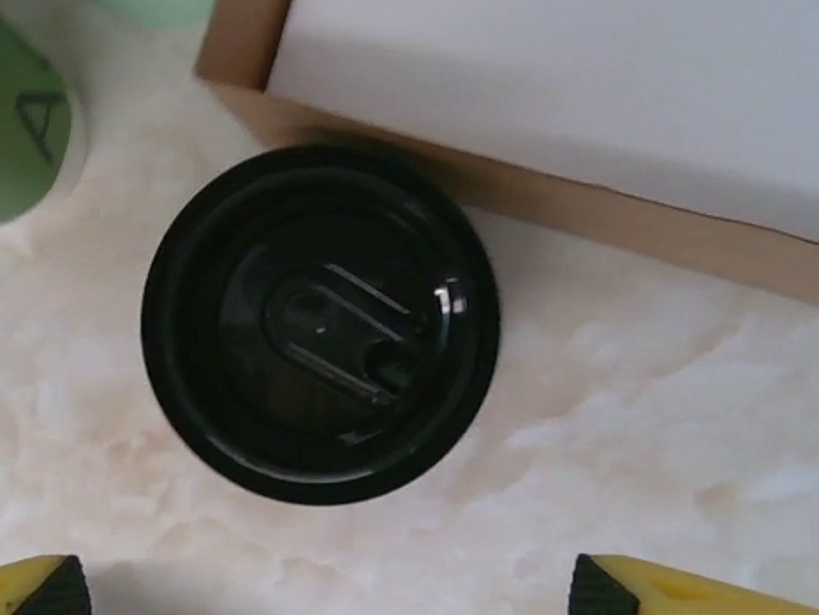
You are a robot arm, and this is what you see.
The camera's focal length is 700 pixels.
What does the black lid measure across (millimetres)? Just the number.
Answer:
95
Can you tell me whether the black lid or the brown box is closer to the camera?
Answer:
brown box
